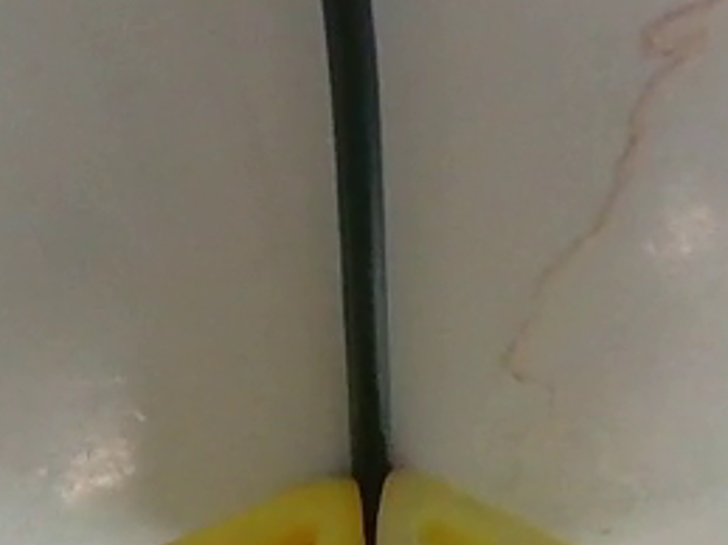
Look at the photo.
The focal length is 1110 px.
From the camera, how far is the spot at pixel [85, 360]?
About 87 mm.

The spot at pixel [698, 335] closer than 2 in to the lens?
no

